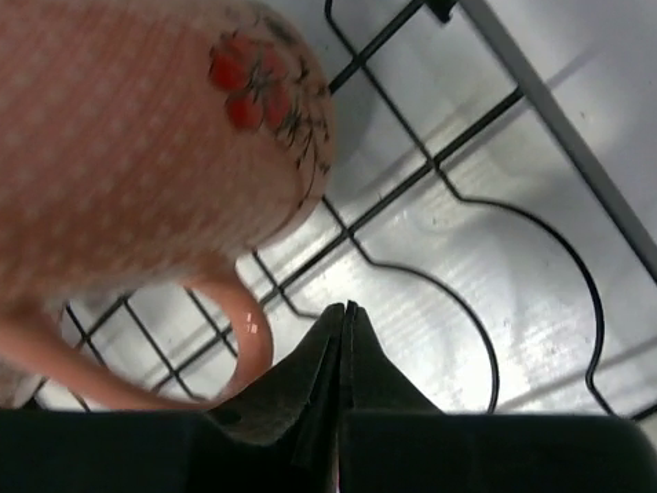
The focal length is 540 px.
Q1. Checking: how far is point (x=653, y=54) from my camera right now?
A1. 135 millimeters

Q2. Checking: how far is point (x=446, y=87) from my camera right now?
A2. 151 millimeters

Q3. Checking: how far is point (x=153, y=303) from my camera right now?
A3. 237 millimeters

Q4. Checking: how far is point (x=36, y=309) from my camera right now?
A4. 109 millimeters

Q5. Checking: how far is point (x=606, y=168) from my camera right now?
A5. 141 millimeters

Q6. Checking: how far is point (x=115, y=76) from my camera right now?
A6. 104 millimeters

